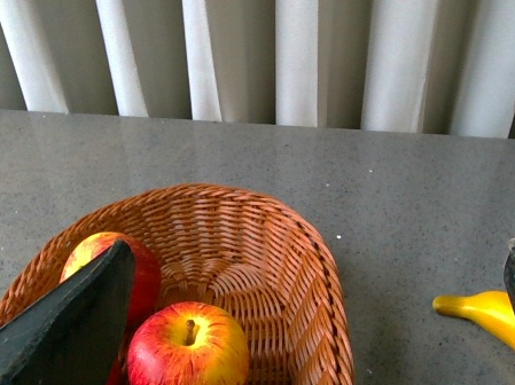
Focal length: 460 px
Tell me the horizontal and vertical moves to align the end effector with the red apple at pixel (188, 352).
The gripper is lined up with the red apple at pixel (188, 352) once it moves 57 millimetres to the left and 155 millimetres down.

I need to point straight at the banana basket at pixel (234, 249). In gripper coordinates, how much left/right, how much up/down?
Aligning the claw with the banana basket at pixel (234, 249) in the gripper's own frame takes 44 millimetres to the left and 211 millimetres down.

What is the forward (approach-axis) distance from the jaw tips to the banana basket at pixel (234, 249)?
Along the tool axis, the banana basket at pixel (234, 249) sits beyond the tool tip by 248 millimetres.

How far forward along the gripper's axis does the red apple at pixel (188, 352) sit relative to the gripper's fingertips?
In the gripper's forward direction, the gap from the tips to the red apple at pixel (188, 352) measures 94 millimetres.

